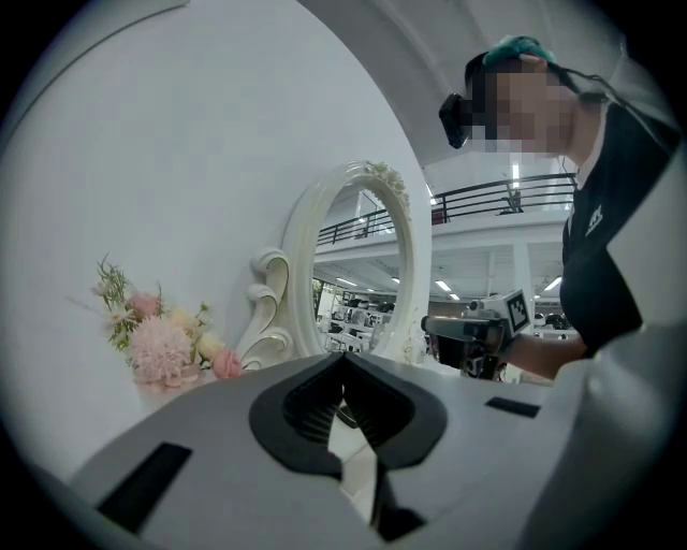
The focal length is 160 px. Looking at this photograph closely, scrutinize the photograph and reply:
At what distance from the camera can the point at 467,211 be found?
104.71 inches

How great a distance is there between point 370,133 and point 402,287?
0.63 meters

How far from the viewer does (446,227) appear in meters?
2.60

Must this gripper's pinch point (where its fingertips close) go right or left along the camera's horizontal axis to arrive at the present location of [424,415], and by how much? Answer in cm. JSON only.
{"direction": "right", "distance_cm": 2.1}

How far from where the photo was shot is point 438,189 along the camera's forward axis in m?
4.12

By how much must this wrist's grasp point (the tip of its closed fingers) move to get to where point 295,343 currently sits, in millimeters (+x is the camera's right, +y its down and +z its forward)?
(-91, 70, 158)

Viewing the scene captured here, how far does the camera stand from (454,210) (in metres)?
2.83

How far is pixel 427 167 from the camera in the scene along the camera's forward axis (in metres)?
3.88

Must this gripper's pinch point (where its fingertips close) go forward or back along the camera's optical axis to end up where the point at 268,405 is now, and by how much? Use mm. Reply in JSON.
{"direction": "back", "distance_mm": 61}

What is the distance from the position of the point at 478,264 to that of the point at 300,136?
4.18m

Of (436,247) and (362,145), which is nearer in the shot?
(362,145)

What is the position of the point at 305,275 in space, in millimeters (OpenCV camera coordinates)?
(-65, 3, 279)

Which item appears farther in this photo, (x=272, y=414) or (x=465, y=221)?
(x=465, y=221)

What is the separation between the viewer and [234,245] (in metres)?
0.24

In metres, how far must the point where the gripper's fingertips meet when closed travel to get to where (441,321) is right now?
0.17

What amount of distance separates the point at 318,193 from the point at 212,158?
20.9 centimetres

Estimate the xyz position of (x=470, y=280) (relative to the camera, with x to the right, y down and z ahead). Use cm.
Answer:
(360.4, 20.6, 386.8)

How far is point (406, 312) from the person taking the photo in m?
0.60

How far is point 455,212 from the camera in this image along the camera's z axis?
2.81 metres

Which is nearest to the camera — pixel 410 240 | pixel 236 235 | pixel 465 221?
pixel 236 235

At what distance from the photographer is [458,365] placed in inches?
8.55

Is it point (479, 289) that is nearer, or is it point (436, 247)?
point (436, 247)

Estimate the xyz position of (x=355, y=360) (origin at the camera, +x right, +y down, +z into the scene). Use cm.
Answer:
(0.8, 5.3, 9.2)

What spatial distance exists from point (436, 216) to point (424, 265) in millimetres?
2914

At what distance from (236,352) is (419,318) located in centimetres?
66.5

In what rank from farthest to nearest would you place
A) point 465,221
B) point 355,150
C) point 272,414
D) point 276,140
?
point 465,221 → point 355,150 → point 276,140 → point 272,414

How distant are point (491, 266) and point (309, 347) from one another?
166.97 inches
